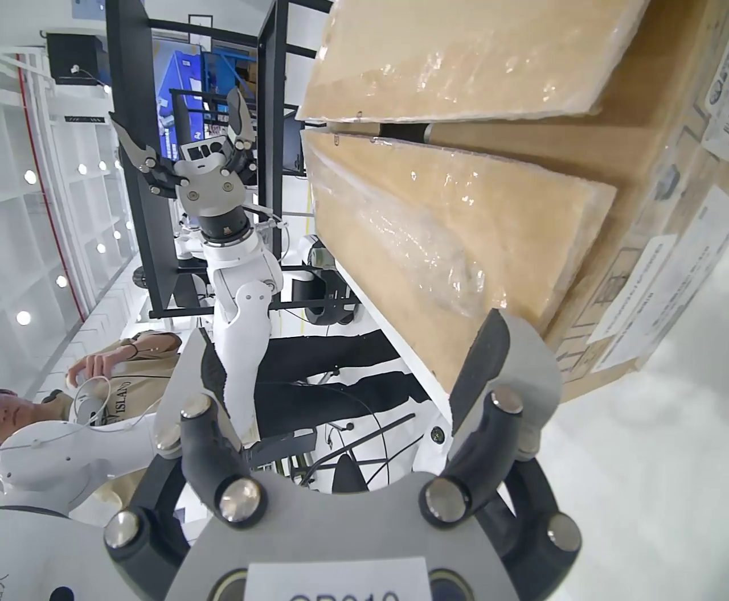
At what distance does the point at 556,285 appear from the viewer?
9.2cm

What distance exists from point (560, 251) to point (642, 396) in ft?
0.664

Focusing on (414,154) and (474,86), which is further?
(414,154)

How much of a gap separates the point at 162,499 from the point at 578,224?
0.139 meters

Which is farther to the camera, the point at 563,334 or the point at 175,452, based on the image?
the point at 563,334

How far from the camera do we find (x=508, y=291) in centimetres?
10.8

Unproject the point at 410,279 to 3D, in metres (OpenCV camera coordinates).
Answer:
(0.034, -0.013, 0.169)

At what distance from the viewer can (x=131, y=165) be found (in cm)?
57.8

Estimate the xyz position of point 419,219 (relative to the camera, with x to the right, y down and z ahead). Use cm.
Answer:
(3.5, -4.5, 15.1)

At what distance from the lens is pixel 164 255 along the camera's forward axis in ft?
2.512

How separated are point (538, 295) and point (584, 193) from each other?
0.037 meters

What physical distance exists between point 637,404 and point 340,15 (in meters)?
0.393

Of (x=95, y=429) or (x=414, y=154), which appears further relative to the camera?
(x=95, y=429)

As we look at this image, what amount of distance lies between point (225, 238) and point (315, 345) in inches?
27.63

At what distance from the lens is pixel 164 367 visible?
78.1 centimetres

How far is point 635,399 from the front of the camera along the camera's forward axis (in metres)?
0.197

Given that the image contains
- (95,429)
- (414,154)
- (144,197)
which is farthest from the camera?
(144,197)

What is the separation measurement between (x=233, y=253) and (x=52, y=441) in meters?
0.361

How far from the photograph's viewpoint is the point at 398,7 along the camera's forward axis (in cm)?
14.3

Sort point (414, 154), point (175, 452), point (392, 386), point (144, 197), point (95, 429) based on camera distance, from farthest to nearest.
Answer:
point (392, 386) → point (144, 197) → point (95, 429) → point (414, 154) → point (175, 452)

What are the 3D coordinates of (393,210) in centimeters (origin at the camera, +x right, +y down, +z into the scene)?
(2.4, -5.8, 17.5)

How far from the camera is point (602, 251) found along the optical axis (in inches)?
3.40

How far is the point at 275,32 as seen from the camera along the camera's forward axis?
1.873ft
